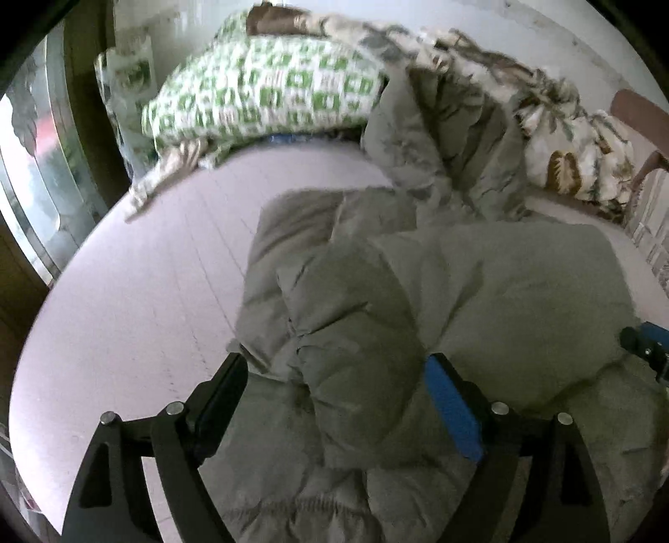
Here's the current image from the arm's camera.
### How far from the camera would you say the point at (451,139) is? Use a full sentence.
The z-distance from the camera to the point at (451,139) is 34.8 cm.

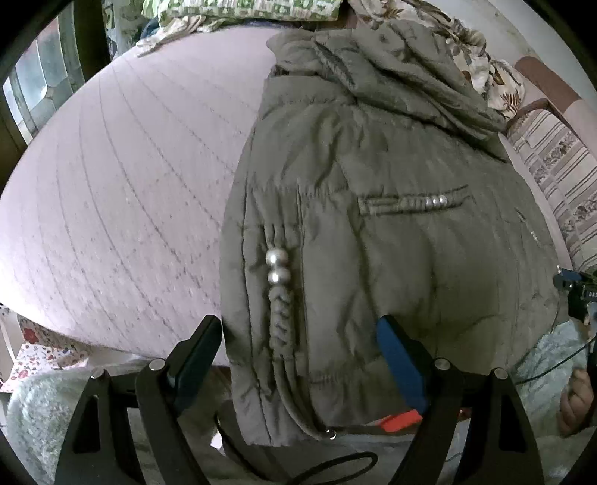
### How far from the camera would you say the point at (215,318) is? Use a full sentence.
The z-distance from the camera to the point at (215,318) is 10.4 cm.

